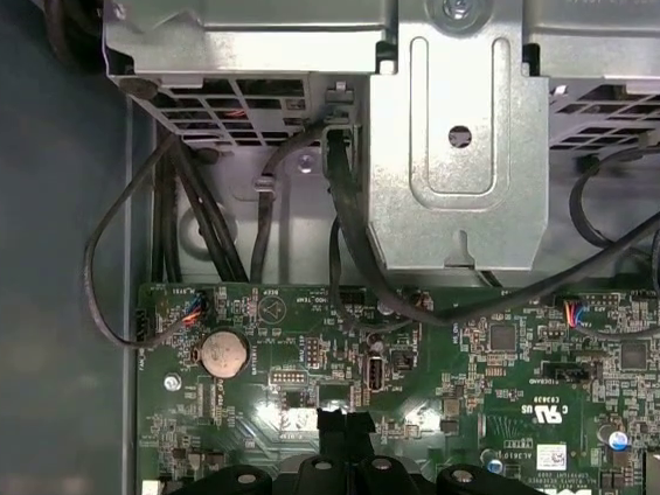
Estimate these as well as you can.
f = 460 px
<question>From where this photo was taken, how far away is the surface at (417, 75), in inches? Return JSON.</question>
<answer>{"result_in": 5.0}</answer>
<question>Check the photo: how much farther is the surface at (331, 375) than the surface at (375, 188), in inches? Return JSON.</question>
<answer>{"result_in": 3.2}</answer>
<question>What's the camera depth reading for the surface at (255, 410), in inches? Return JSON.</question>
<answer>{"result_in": 8.1}</answer>
